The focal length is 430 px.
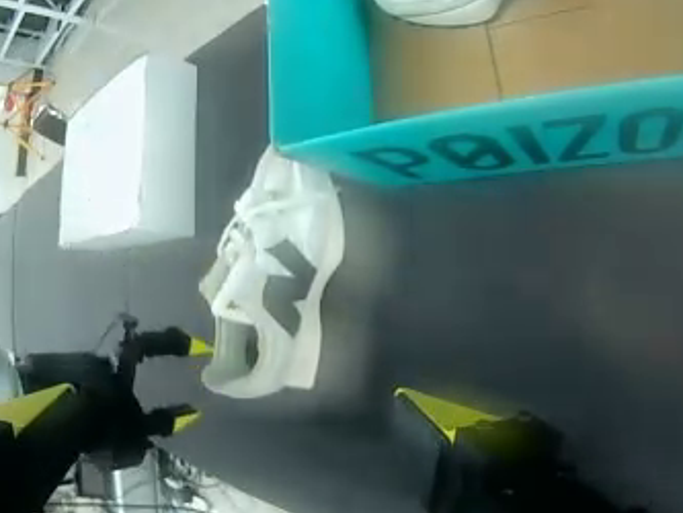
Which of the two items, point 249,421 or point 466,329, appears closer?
point 466,329

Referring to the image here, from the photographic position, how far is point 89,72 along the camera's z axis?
292.6 cm

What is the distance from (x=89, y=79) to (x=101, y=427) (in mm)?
3614

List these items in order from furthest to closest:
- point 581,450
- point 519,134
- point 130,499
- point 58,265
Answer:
1. point 130,499
2. point 58,265
3. point 581,450
4. point 519,134

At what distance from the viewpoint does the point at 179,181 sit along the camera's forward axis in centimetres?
61.5

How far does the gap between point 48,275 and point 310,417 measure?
3.525 feet

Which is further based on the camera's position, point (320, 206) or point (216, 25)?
point (216, 25)

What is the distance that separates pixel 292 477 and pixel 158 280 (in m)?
0.40

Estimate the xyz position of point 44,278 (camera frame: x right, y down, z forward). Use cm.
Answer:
(-93.9, 8.0, 114.7)

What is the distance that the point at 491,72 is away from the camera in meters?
0.36

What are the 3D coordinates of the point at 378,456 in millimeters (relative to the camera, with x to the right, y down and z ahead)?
(48, 213, 432)

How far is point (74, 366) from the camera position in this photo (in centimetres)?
28.9

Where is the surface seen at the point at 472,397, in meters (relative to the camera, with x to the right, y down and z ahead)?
(0.127, 0.128, 0.377)

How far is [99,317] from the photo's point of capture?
0.85 m

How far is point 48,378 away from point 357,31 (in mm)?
446

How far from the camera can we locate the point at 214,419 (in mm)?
596

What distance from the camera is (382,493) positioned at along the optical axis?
1.391 ft

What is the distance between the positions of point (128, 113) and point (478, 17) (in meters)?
0.53

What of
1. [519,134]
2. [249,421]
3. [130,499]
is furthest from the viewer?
[130,499]

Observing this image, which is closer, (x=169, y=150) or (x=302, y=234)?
(x=302, y=234)

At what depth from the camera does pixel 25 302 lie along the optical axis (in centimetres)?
130.5

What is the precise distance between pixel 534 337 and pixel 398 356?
139mm

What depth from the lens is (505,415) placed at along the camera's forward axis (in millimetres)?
356
